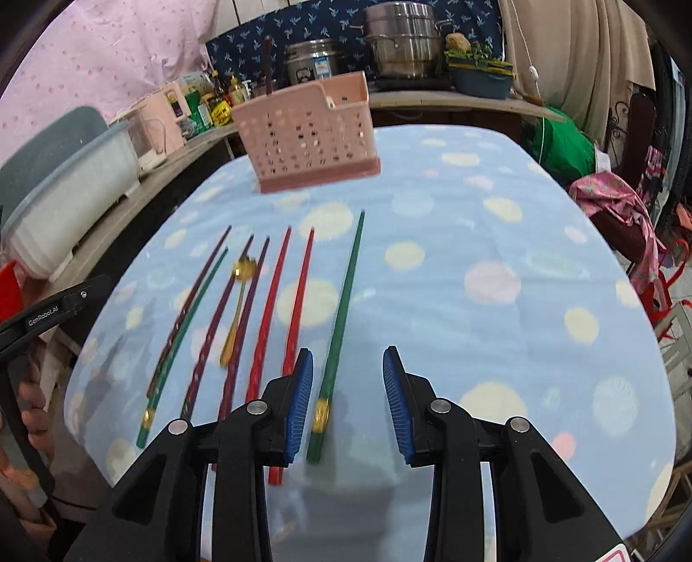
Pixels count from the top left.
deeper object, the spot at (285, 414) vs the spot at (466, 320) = the spot at (466, 320)
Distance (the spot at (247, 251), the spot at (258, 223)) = 5.6 cm
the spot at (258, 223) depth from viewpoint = 32.2 cm
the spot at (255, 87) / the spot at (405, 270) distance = 128.0 cm
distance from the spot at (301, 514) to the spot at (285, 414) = 9.8 cm
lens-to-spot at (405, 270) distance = 22.0 cm
